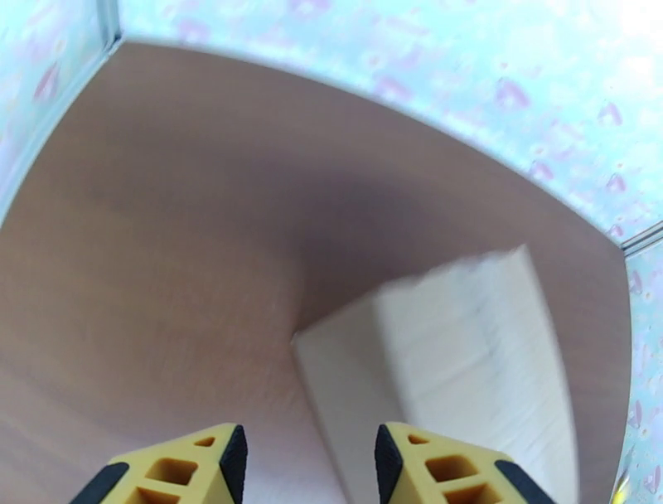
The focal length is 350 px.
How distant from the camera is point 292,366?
307 mm

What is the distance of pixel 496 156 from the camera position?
1.599 ft

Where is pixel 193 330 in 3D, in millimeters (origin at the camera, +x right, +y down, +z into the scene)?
(-107, 61, 295)

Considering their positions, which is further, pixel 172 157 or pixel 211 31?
pixel 211 31

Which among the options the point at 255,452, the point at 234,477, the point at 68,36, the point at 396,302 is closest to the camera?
the point at 234,477

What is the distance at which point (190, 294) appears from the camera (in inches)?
11.98

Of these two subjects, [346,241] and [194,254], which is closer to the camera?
[194,254]

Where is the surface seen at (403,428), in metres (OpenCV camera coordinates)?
(0.023, 0.044, 0.081)

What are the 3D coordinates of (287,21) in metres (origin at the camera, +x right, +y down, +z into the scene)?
(-0.036, -0.328, 0.391)

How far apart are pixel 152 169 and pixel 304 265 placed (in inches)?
7.49

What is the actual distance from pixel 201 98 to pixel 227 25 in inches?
5.79

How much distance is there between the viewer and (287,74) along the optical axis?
0.42 m

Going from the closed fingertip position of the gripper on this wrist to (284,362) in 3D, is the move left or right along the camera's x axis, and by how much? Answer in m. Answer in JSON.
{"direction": "left", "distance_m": 0.029}

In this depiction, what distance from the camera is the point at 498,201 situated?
45.1cm

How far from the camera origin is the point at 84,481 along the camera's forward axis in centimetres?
21.5

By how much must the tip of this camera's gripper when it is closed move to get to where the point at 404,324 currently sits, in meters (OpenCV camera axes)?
(0.041, -0.018, 0.073)

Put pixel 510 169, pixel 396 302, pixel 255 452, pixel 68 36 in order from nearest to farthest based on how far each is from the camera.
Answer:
pixel 396 302
pixel 255 452
pixel 68 36
pixel 510 169

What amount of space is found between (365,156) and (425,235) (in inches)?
4.65

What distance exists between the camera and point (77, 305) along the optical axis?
270 millimetres

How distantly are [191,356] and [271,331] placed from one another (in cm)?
7.6

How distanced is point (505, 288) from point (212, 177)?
291 millimetres

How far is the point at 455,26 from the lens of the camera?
1.113 feet

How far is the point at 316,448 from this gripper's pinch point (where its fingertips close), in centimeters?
23.2

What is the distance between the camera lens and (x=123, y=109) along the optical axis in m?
0.35

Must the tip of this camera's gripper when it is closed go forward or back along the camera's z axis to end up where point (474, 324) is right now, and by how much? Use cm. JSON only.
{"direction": "forward", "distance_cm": 8.5}

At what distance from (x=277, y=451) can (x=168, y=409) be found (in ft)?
0.34

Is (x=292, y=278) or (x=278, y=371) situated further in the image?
(x=292, y=278)
